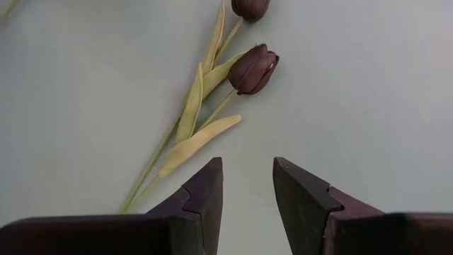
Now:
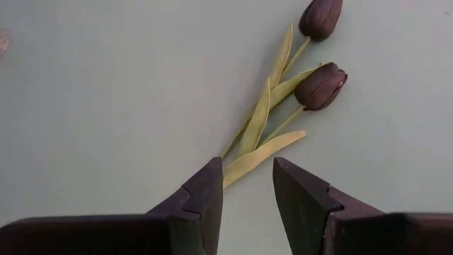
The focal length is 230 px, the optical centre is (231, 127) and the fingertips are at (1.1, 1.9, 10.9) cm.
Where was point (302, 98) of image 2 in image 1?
[234, 83]
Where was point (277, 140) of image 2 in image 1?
[213, 126]
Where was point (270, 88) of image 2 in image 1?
[202, 74]
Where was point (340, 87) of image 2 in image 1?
[272, 69]
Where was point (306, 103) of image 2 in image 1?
[237, 88]
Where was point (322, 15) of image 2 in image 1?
out of view
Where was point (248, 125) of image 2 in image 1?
[183, 113]
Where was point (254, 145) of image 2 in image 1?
[190, 132]
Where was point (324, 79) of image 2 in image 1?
[252, 62]
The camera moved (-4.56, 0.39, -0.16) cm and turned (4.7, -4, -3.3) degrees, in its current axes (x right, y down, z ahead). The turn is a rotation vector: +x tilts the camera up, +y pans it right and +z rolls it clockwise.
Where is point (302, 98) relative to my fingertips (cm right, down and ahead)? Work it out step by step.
In image 1: (234, 83)
Lens distortion: small
Without the rotation = (234, 83) rotated by (-4.7, 4, 3.3) degrees = (252, 103)
Disparity in x = 252 - 302 = -50 px
Pixels from centre = 252 - 231 = 21 px
Depth = (focal length * move right - pixels from centre * move ahead) / disparity = (230 * (-4.56) - 21 * (-0.16)) / (-50) = (-1048.8 - (-3.36)) / (-50) = -1045.44 / (-50) = 20.9 cm
Right of the camera = (x - centre x) * depth / focal length = (302 - 231) * 20.9 / 230 = 6.5 cm
Down from the camera = (y - centre y) * depth / focal length = (98 - 127) * 20.9 / 230 = -2.6 cm
From the fingertips = (right, down, depth) - fingertips = (6.5, -2.6, 20.9) - (1.1, 1.9, 10.9) = (5.4, -4.5, 10.0) cm
Would closing now pinch that exact spot? no
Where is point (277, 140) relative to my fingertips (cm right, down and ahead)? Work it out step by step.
In image 1: (213, 126)
Lens distortion: small
Without the rotation = (213, 126) rotated by (-4.7, 4, 3.3) degrees = (229, 144)
Disparity in x = 229 - 277 = -48 px
Pixels from centre = 229 - 231 = -2 px
Depth = (focal length * move right - pixels from centre * move ahead) / disparity = (230 * (-4.56) - (-2) * (-0.16)) / (-48) = (-1048.8 - 0.32) / (-48) = -1049.12 / (-48) = 21.9 cm
Right of the camera = (x - centre x) * depth / focal length = (277 - 231) * 21.9 / 230 = 4.4 cm
Down from the camera = (y - centre y) * depth / focal length = (140 - 127) * 21.9 / 230 = 1.2 cm
From the fingertips = (right, down, depth) - fingertips = (4.4, 1.2, 21.9) - (1.1, 1.9, 10.9) = (3.3, -0.7, 11.0) cm
Would closing now pinch that exact spot? no
